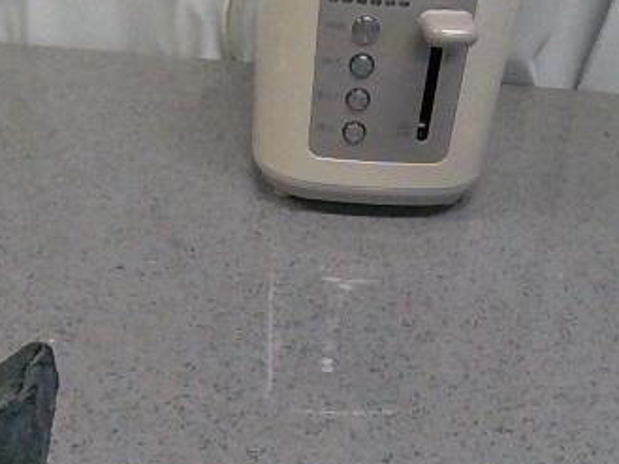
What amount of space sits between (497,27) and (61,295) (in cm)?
28.6

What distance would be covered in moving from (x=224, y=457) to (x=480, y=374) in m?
0.137

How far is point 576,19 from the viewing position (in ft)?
2.245

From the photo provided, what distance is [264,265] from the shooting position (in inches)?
17.48

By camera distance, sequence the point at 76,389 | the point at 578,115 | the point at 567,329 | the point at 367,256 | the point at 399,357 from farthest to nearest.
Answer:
the point at 578,115 > the point at 367,256 > the point at 567,329 > the point at 399,357 > the point at 76,389

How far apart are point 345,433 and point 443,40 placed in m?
0.208

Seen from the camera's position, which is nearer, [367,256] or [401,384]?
[401,384]

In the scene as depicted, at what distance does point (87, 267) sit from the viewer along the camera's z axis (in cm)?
43.0

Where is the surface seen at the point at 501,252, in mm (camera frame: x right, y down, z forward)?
(120, 13, 474)

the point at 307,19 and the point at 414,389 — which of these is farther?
the point at 307,19

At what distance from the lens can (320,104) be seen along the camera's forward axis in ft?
1.455

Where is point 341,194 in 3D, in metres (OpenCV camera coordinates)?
(0.020, -0.024, 0.481)

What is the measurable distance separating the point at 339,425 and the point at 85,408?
117 mm

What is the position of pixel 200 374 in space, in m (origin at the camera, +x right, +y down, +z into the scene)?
(-0.053, 0.070, 0.365)

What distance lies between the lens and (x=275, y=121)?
0.460m

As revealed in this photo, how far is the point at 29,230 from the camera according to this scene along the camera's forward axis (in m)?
0.460

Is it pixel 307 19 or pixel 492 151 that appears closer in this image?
pixel 307 19

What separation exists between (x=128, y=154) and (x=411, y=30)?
236 millimetres

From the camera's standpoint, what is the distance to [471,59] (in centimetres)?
43.0

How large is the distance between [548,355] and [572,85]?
0.401 metres

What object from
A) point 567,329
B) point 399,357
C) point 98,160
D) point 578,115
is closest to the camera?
point 399,357

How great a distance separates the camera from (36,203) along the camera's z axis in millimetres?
486

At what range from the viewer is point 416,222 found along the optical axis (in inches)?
19.55
